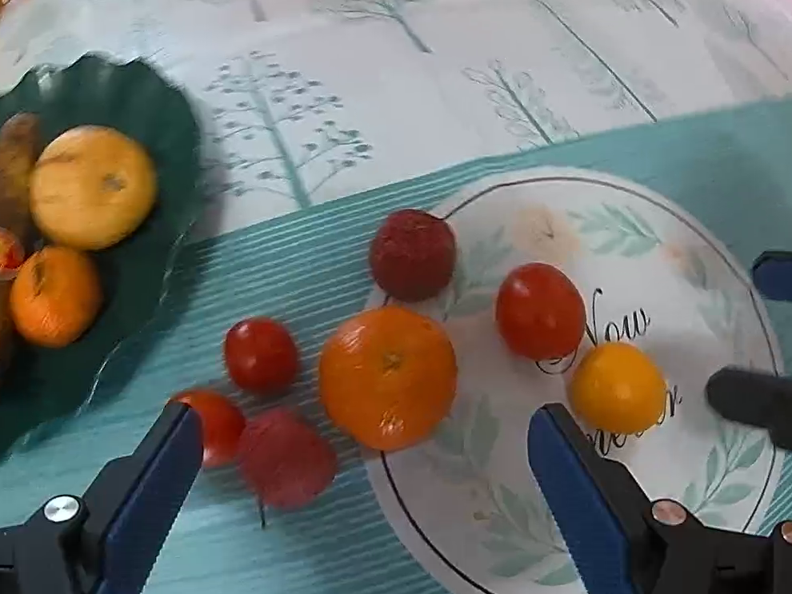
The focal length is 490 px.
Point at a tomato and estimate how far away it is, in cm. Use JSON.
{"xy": [538, 304], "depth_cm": 16.3}
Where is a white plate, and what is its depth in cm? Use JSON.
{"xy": [462, 499], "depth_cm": 15.7}
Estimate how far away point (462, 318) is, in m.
0.189
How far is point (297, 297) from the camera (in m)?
0.196
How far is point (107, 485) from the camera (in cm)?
7.8
